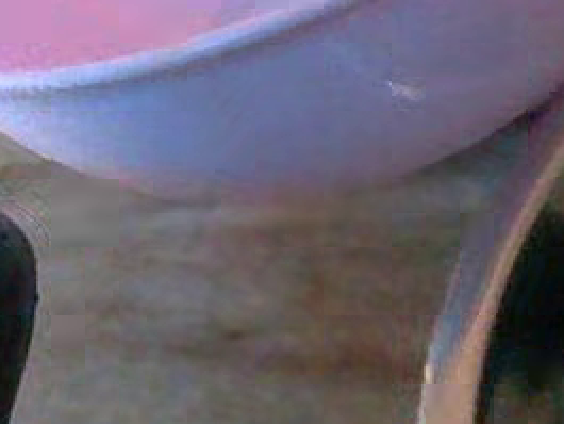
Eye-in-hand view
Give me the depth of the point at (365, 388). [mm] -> The point at (365, 388) sits about 129 millimeters away.
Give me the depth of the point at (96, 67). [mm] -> The point at (96, 67) sits about 86 millimeters away.
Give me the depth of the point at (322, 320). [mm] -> The point at (322, 320) sits about 139 millimeters away.
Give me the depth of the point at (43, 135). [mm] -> The point at (43, 135) sits about 104 millimeters away.
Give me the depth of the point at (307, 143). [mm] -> The point at (307, 143) sits about 96 millimeters away.
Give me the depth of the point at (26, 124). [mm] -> The point at (26, 124) sits about 101 millimeters away.
